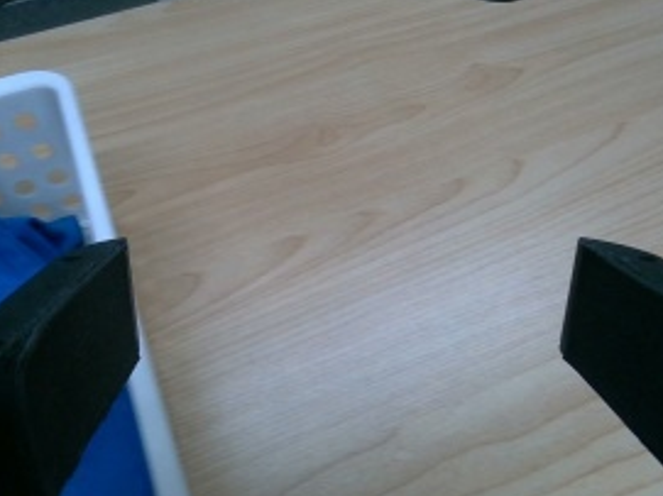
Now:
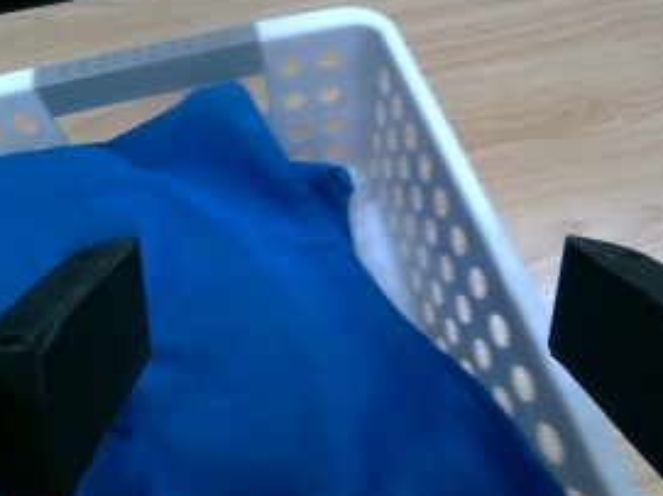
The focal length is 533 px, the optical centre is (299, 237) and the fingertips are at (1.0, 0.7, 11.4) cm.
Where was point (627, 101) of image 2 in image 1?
[351, 122]
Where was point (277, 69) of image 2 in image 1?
out of view
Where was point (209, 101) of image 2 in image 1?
out of view
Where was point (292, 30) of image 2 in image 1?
out of view
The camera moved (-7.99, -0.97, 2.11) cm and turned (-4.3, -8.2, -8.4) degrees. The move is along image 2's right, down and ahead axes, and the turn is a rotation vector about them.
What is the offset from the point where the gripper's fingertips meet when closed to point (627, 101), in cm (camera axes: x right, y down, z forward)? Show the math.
Same point in image 1: (351, 122)
Lens distortion: small
Without the rotation = (351, 122) rotated by (4.3, 8.2, 8.4) degrees = (451, 91)
Shift in x = 451 − 627 = -176 px
Pixels from centre = 451 − 299 = 152 px
Depth = (focal length × move right − pixels from centre × move ahead) / shift = (533 × (-7.99) − 152 × 2.11) / (-176) = (-4258.67 − 320.72) / (-176) = -4579.39 / (-176) = 26.0 cm
Right of the camera ≈ 16.2 cm
Down from the camera ≈ -6.7 cm
Offset = (right, down, depth) − fingertips = (16.2, -6.7, 26.0) − (1.0, 0.7, 11.4) = (15.2, -7.4, 14.6) cm
Between the fingers? no
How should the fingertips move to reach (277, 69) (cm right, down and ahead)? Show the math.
Same point in image 1: out of view, so can't triangulate
Estimated depth ≈ 19.5 cm
Right of the camera = (x − centre x) × depth / focal length = (277 − 299) × 19.5 / 533 = -0.8 cm
Down from the camera = (y − centre y) × depth / focal length = (69 − 237) × 19.5 / 533 = -6.1 cm
Offset = (right, down, depth) − fingertips = (-0.8, -6.1, 19.5) − (1.0, 0.7, 11.4) = (-1.8, -6.8, 8.1) cm
Between the fingers? no
